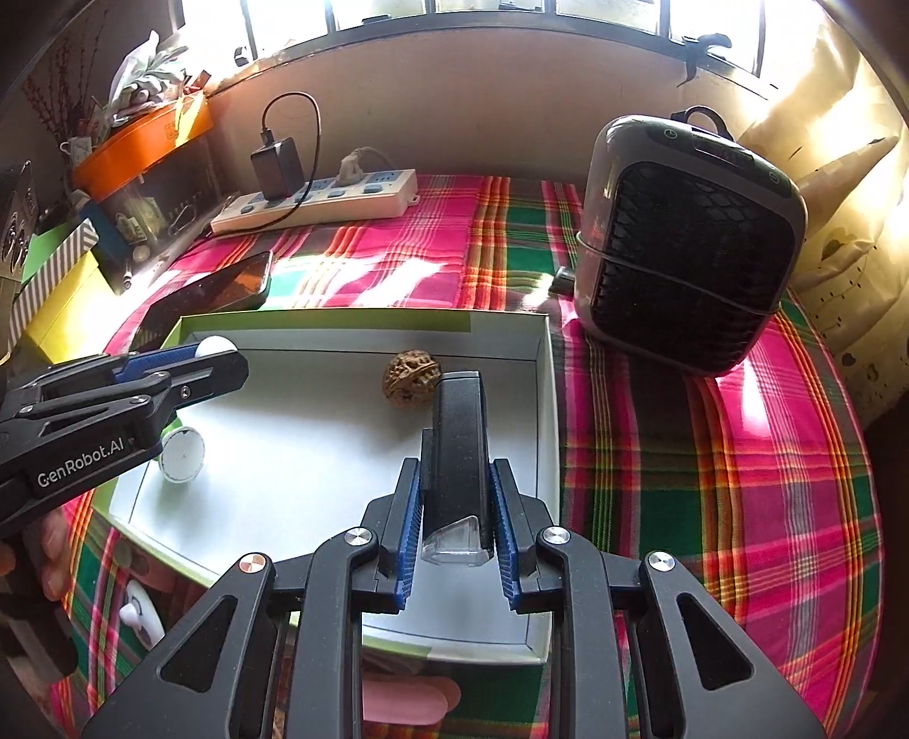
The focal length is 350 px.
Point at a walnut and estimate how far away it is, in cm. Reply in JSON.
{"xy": [412, 376], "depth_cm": 15.7}
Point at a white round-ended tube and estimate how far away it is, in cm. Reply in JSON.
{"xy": [182, 453], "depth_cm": 14.4}
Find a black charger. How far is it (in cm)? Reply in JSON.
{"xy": [278, 170], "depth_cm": 29.0}
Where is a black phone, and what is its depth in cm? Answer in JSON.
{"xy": [209, 295], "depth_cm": 24.3}
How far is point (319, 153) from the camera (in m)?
0.401
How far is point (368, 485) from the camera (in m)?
0.153
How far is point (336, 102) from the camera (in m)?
0.340
